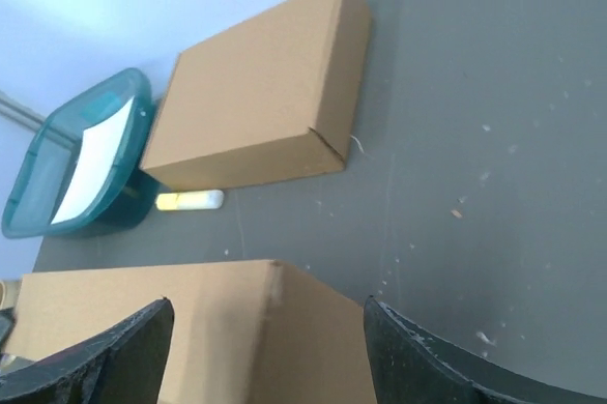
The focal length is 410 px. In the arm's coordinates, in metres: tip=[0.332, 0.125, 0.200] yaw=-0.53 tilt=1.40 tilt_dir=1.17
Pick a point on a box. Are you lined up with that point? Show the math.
Box: at (259, 104)
Spot straight below the gripper: (272, 308)
Offset right in the picture ≈ -0.097 m
Offset up in the picture ≈ 0.265 m
Picture right, in the arm's axes = (cos(yaw), sin(yaw)) = (cos(-0.53), sin(-0.53)) = (0.863, -0.506)
Picture up, in the arm's axes = (-sin(yaw), cos(yaw)) = (0.506, 0.863)
Move = offset right * picture right + offset up * picture up = -0.097 * (0.863, -0.506) + 0.265 * (0.506, 0.863) = (0.050, 0.278) m
Target = tip + move = (0.332, 0.125) + (0.050, 0.278) = (0.382, 0.403) m
Length of the move = sqrt(0.050^2 + 0.278^2) = 0.282 m
Lined up (within 0.02 m)? 0.282 >= 0.02, so no
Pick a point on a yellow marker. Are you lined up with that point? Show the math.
Yellow marker: at (210, 199)
Spot straight below the gripper: (272, 308)
Offset right in the picture ≈ -0.212 m
Offset up in the picture ≈ 0.228 m
Picture right, in the arm's axes = (cos(yaw), sin(yaw)) = (cos(-0.53), sin(-0.53)) = (0.863, -0.506)
Picture up, in the arm's axes = (-sin(yaw), cos(yaw)) = (0.506, 0.863)
Move = offset right * picture right + offset up * picture up = -0.212 * (0.863, -0.506) + 0.228 * (0.506, 0.863) = (-0.068, 0.304) m
Target = tip + move = (0.332, 0.125) + (-0.068, 0.304) = (0.264, 0.429) m
Length of the move = sqrt((-0.068)^2 + 0.304^2) = 0.312 m
Lined up (within 0.02 m)? 0.312 >= 0.02, so no
